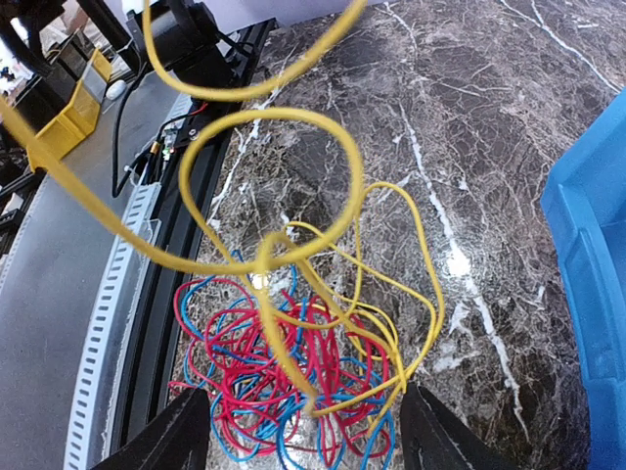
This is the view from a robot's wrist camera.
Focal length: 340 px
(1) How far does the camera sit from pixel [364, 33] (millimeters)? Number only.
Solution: 373
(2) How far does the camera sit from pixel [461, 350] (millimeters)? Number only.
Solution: 171
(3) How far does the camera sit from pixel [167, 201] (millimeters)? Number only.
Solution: 332
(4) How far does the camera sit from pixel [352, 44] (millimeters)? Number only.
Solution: 366
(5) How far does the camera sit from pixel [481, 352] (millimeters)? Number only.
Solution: 166
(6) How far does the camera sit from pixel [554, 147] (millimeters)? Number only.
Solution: 207
